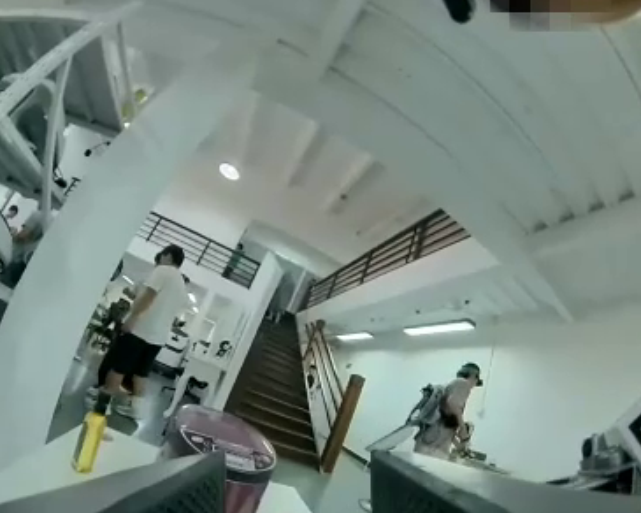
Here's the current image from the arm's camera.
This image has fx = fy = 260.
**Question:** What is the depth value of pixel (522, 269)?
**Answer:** Approximately 200.8cm.

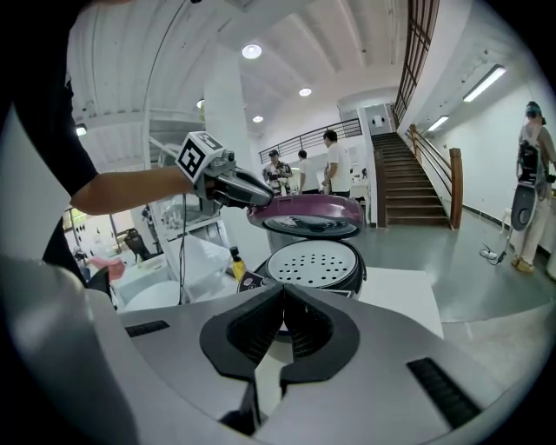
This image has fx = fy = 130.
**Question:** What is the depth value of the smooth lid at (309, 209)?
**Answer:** Approximately 22.5cm.

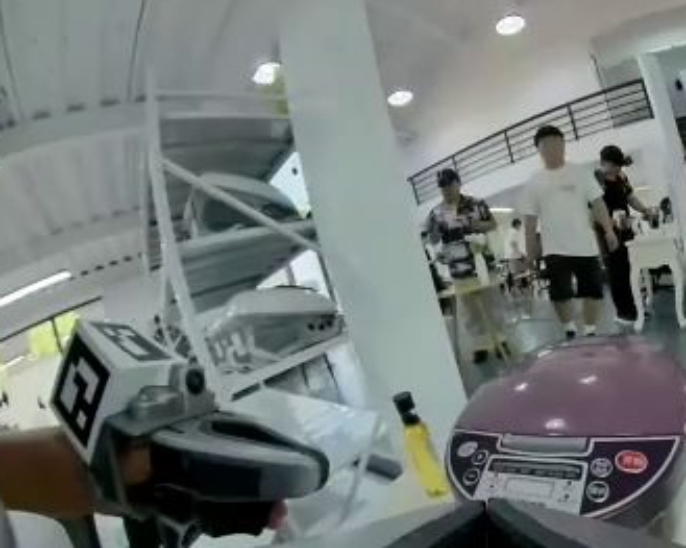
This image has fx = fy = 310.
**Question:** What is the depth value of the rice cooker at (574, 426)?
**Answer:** Approximately 18.6cm.

